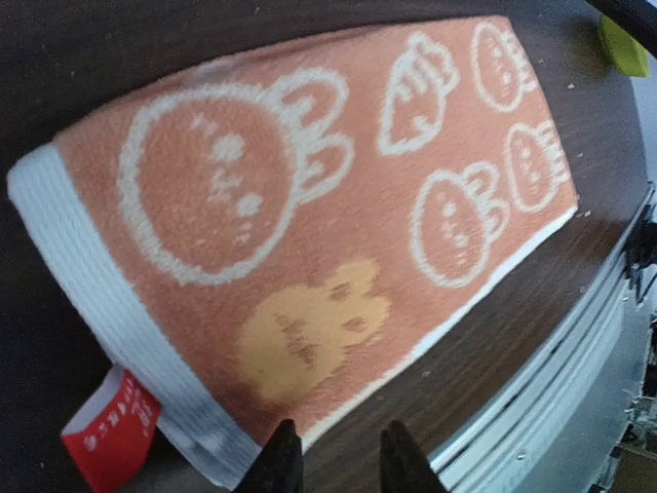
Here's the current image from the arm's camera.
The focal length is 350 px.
(1) Could you tell me how far apart the point at [201, 377] and the point at [55, 338] really are, in centimetres? Digits only.
Solution: 5.0
(2) the depth at the point at [372, 468], in centimetres? Digits only.
Solution: 14.7
(3) Guess how far the point at [164, 440] is from the lens. In centimetres, please. Digits only.
Solution: 9.9
